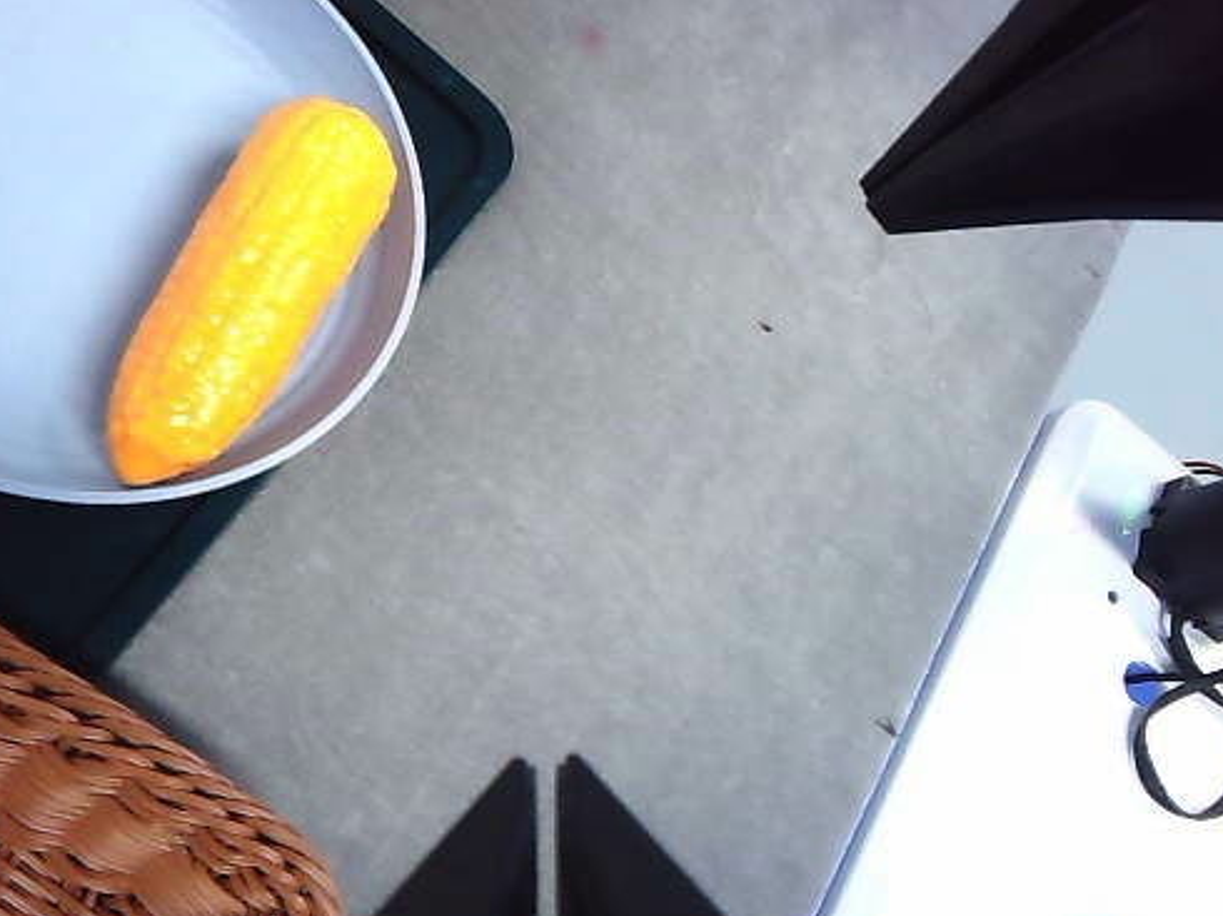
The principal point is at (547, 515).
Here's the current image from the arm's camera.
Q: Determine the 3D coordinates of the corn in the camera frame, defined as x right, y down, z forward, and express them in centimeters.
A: (-8.3, -8.3, 34.4)
